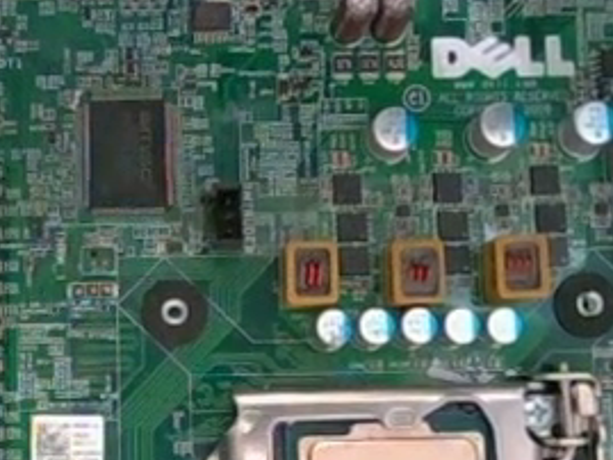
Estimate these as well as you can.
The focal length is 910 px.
> Give me the direct distance from the spot at pixel (208, 169) to the spot at pixel (233, 458). Answer in centimetres. A rough figure will do. Digits only.
5
> What depth does the camera see the spot at pixel (586, 228) at? Answer in centimetres. A rough figure will do. Digits only.
17
> Say how far the spot at pixel (233, 183) is from the spot at pixel (470, 208). Answer in centimetres. A rough figure will do. Digits only.
4
> Find the depth of the spot at pixel (233, 183). Answer in centimetres. A rough figure will do. Digits only.
17
> What depth does the camera see the spot at pixel (233, 458) at? Answer in centimetres. A rough figure will do. Digits only.
15
> Estimate depth: the spot at pixel (470, 208). Answer in centimetres. A rough figure will do. Digits only.
17
> How far does the spot at pixel (438, 274) lie from the point of view of this shot? Answer in centimetres. A rough figure will do. Digits only.
16
> In three-dimensional space, how far apart are the spot at pixel (586, 228) and the spot at pixel (160, 39)? Answer in centimetres. A rough figure will do. Digits only.
9
